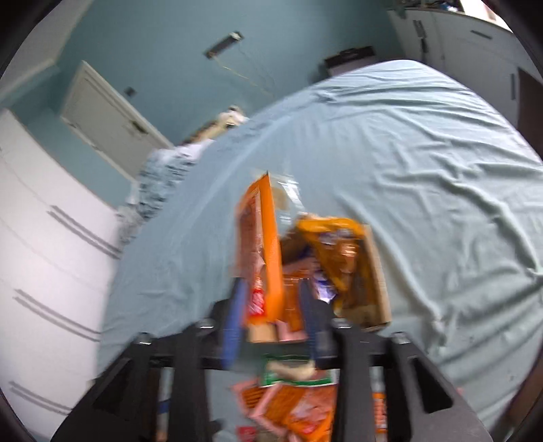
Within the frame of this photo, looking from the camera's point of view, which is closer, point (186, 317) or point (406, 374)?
point (406, 374)

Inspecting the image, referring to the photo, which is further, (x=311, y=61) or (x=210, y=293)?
(x=311, y=61)

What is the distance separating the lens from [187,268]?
38.6 cm

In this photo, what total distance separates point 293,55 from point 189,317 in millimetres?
1760

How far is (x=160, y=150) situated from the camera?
3.150ft

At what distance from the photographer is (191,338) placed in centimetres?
6.8

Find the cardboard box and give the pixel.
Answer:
(377, 272)

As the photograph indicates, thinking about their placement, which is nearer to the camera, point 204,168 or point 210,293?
point 210,293

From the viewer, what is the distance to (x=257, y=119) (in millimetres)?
765

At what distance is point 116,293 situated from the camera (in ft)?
2.041

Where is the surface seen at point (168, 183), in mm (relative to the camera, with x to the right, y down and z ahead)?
(-527, -216, 937)

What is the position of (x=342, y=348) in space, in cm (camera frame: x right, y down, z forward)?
(2.4, 4.3, 6.6)

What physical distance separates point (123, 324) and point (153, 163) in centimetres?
80.2

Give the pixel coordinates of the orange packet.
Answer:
(261, 244)

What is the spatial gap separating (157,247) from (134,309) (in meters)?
0.198

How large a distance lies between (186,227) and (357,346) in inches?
20.00

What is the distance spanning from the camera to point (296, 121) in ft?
1.688

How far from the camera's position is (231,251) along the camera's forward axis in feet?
1.092

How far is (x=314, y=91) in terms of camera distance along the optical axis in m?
0.607
